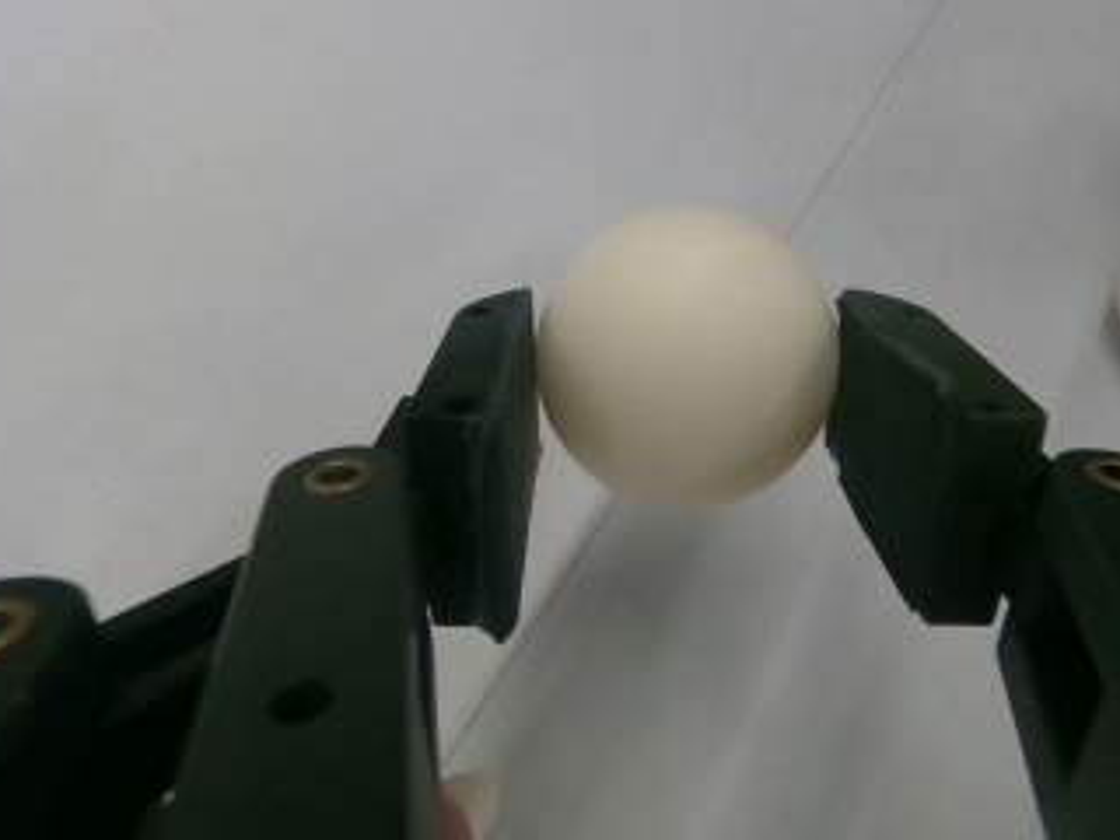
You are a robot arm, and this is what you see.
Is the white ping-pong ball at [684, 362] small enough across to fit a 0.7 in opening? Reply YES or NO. NO
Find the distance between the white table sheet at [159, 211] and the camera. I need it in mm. approximately 170 mm
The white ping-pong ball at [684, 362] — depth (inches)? approximately 3.0 in
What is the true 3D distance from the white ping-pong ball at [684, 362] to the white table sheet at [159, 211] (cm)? approximately 15.2 cm
